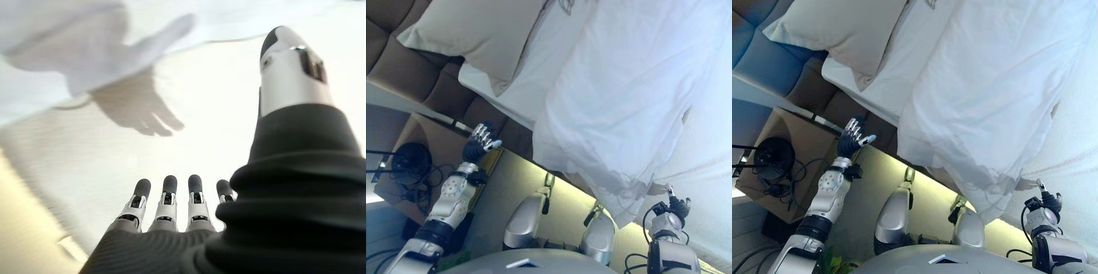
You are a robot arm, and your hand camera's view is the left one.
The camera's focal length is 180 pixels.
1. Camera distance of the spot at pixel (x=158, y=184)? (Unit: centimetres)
24.4 centimetres or so.
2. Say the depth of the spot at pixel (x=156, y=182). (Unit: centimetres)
That's 24.2 centimetres.
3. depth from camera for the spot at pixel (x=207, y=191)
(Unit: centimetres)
Roughly 26.2 centimetres from the viewpoint.
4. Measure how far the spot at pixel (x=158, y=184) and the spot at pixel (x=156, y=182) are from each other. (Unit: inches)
Just about 0.2 inches.
